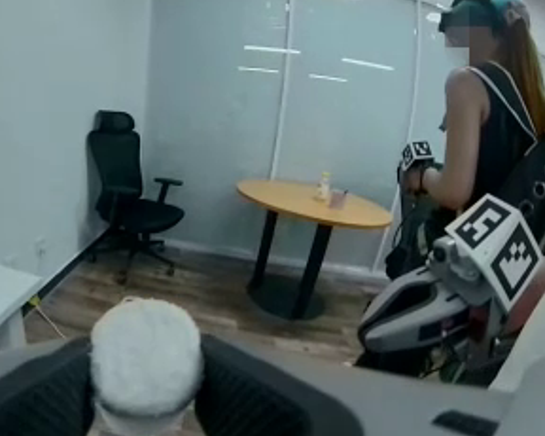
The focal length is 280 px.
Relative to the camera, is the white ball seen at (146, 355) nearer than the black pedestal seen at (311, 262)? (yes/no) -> yes
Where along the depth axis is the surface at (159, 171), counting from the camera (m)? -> ~2.242 m
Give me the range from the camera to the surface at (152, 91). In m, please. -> ~2.047 m
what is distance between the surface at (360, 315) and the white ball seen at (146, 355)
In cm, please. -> ~227.0 cm
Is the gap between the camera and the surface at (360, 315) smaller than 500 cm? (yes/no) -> yes
